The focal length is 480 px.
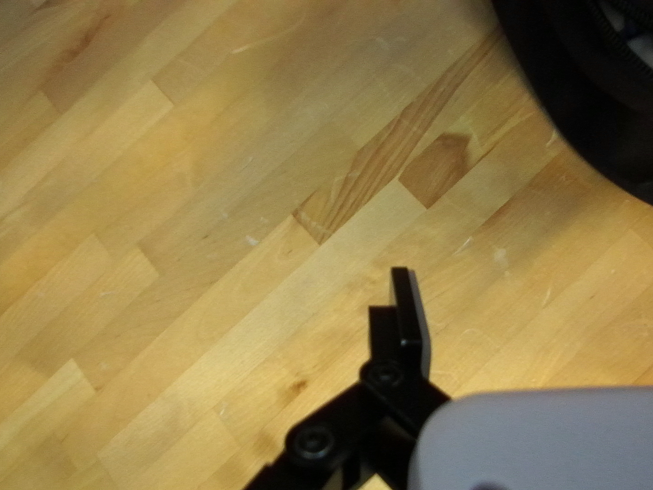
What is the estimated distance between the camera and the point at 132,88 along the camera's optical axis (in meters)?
0.33

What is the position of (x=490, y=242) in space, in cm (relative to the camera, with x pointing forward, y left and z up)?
(26.7, -9.4, 0.1)

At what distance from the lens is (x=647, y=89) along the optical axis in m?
0.17

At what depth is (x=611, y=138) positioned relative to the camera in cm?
24.1

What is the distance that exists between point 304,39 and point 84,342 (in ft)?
0.78

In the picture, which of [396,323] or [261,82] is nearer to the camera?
[396,323]

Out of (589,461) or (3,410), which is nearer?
(589,461)

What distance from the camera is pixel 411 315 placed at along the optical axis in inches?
4.71

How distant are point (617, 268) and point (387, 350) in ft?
0.64

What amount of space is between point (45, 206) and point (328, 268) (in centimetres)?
19.9

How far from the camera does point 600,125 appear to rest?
24.5 centimetres

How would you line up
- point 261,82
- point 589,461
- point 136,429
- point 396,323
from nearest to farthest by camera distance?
point 589,461, point 396,323, point 136,429, point 261,82

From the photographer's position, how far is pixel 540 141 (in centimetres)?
27.2

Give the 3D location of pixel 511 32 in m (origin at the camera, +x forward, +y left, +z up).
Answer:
(0.279, -0.110, 0.126)

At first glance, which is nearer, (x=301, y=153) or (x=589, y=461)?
(x=589, y=461)

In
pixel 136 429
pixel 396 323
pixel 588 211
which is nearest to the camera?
pixel 396 323

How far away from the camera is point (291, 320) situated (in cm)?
28.0

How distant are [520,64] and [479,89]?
0.03 m

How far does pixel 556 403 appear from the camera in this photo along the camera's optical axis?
0.250ft

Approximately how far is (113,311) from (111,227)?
0.06 metres

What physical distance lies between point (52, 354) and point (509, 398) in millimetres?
307

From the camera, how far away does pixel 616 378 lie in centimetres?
24.0

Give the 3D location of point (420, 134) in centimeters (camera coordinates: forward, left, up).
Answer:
(28.7, -5.7, 6.7)
